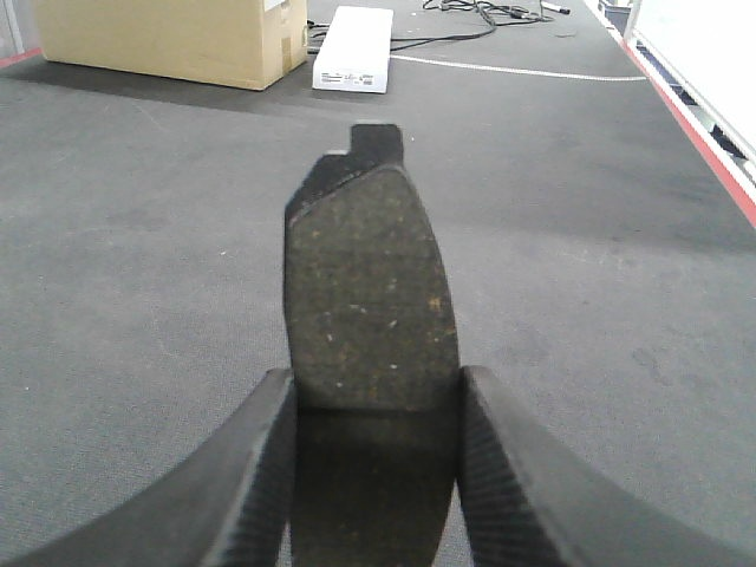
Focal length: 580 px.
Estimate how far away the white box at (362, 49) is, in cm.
116.0
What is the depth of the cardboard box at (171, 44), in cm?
107.9
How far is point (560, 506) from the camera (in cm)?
7.3
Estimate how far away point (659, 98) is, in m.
1.136
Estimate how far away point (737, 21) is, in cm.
106.5
